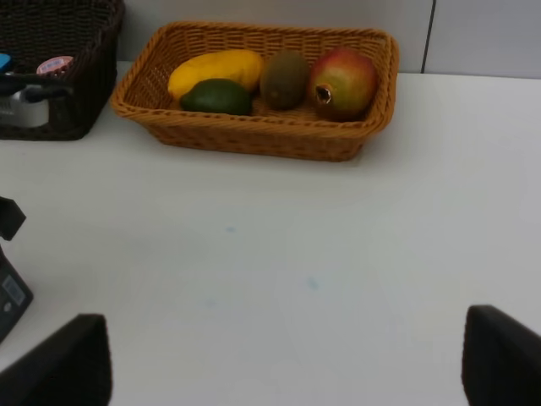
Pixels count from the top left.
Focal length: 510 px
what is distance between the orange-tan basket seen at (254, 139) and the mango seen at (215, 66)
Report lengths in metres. 0.123
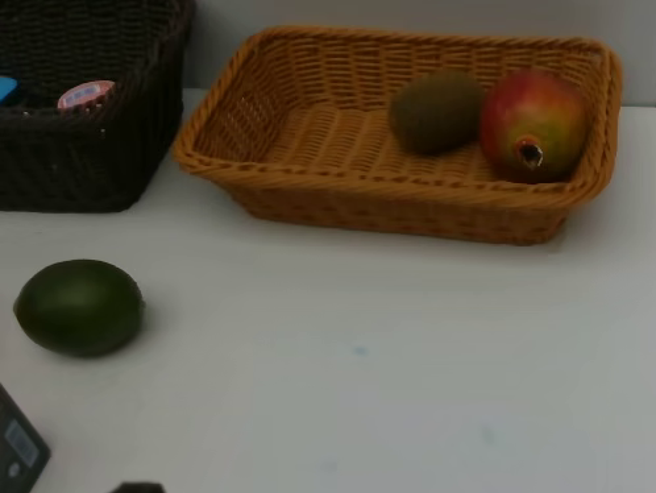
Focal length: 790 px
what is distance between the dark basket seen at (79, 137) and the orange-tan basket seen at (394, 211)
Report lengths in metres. 0.219
